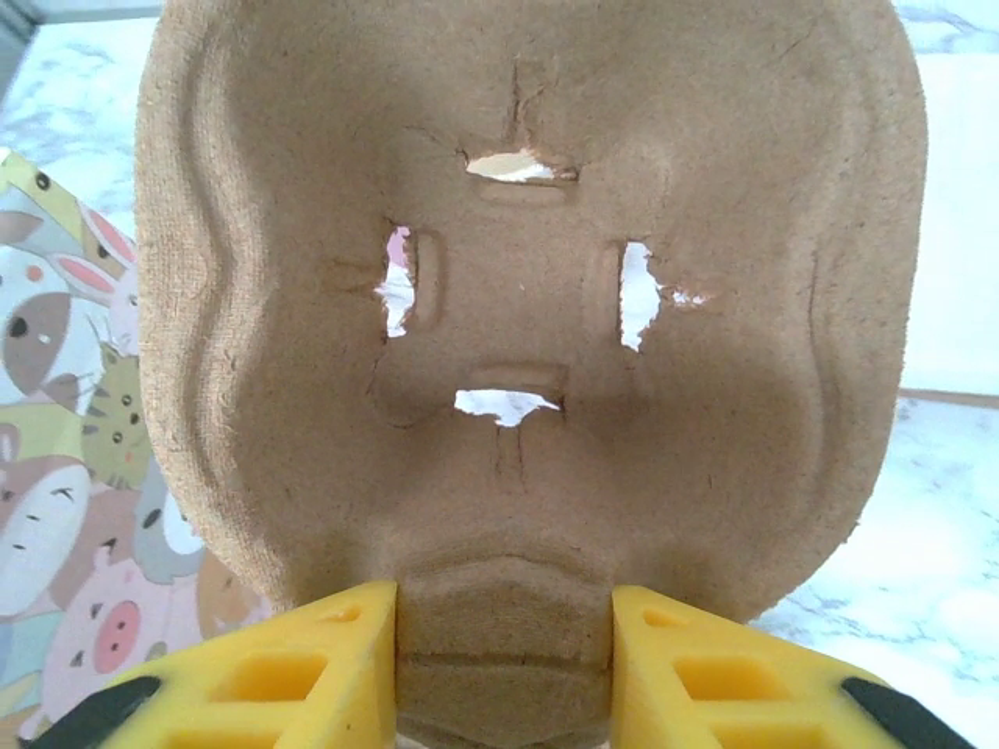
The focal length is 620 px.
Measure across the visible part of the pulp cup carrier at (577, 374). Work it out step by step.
Real size ≈ 10.2 cm
Edges: (142, 374), (899, 374)
Size in pixels = 899 − 142 = 757 px
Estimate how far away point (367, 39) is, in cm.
8.9
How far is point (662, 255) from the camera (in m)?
0.10
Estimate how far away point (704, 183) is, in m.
0.10
